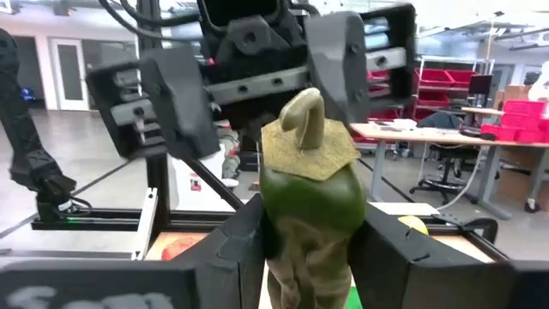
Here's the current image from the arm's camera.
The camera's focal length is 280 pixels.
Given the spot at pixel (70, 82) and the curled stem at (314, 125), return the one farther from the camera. The spot at pixel (70, 82) is more distant.
